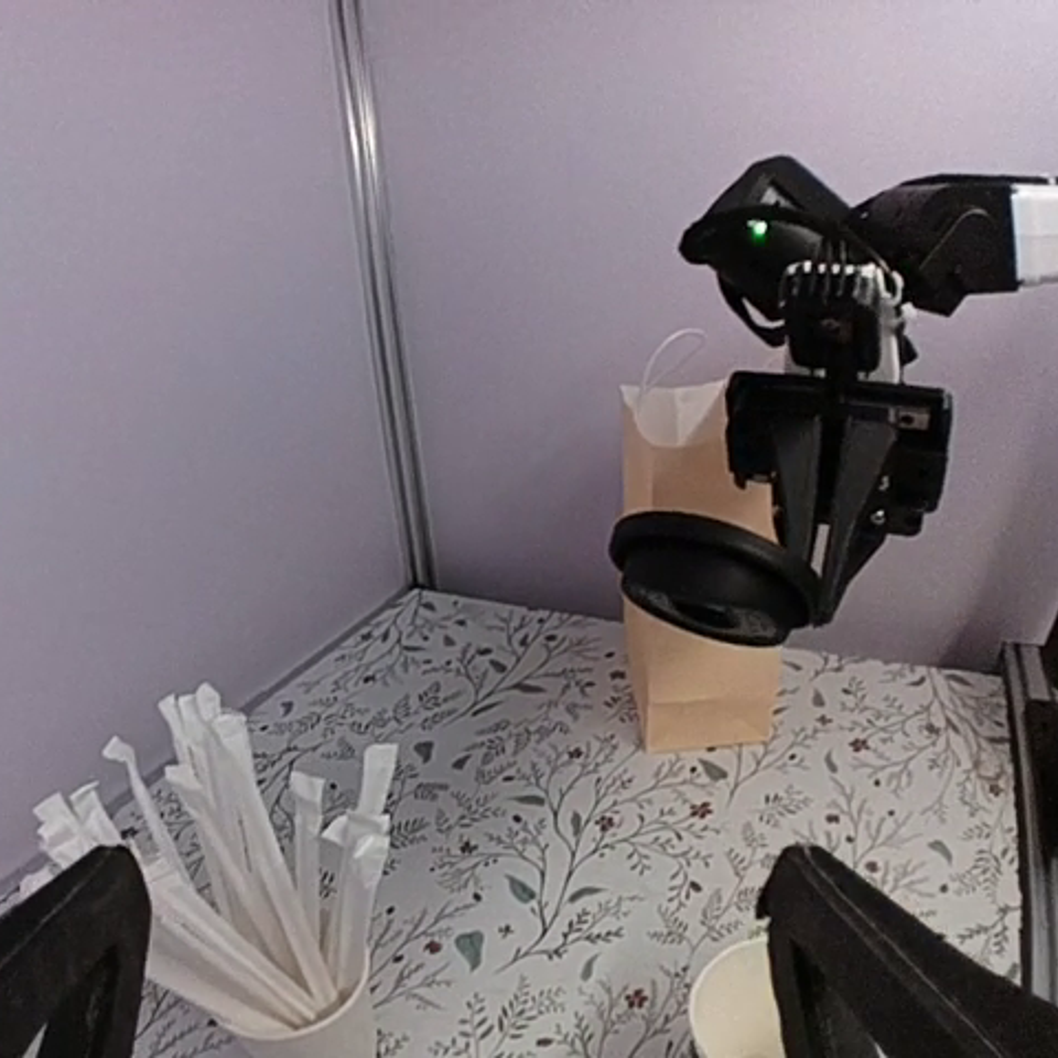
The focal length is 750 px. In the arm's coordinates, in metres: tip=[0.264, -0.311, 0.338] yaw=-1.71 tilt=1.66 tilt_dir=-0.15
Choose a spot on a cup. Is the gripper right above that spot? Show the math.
Cup: pixel (732, 992)
Going straight down, the gripper lands: below the image
Gap right in the image: about 0.107 m
Gap up in the image: about 0.124 m
Image right, in the arm's axes = (cos(yaw), sin(yaw)) = (cos(-1.71), sin(-1.71)) = (-0.139, -0.990)
Image up, in the arm's axes = (-sin(yaw), cos(yaw)) = (0.990, -0.139)
Move = gap right * image right + gap up * image up = 0.107 * (-0.139, -0.990) + 0.124 * (0.990, -0.139) = (0.108, -0.123) m
New position = tip + move = (0.264, -0.311) + (0.108, -0.123) = (0.372, -0.434) m
Distance to move = sqrt(0.108^2 + (-0.123)^2) = 0.164 m
Lined up (within 0.02 m)? 0.164 >= 0.02, so no
